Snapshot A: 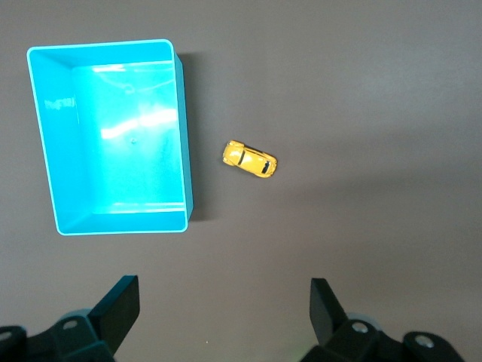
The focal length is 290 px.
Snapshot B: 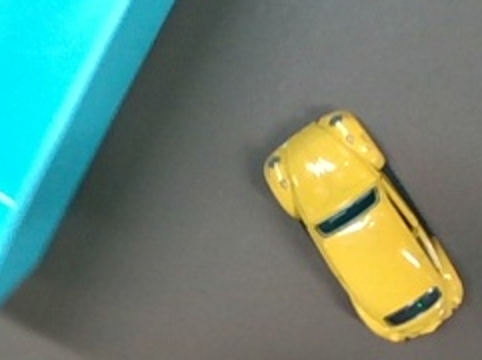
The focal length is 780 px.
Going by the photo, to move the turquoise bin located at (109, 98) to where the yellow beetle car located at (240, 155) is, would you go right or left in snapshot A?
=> right
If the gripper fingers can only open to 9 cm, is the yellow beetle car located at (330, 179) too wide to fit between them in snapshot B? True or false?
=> false
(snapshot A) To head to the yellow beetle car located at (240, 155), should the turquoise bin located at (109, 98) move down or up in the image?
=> down
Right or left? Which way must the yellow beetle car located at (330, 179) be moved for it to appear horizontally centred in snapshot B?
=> left
